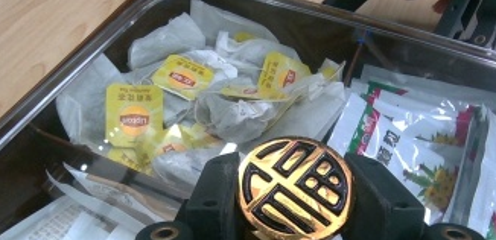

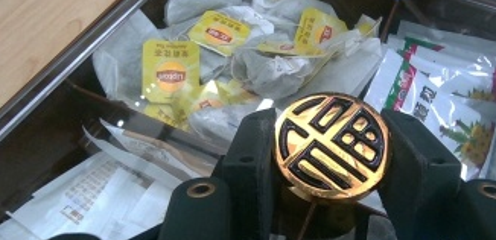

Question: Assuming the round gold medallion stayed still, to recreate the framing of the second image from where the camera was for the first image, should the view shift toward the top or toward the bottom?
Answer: toward the bottom

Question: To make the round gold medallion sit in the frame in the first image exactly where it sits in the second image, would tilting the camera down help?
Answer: yes

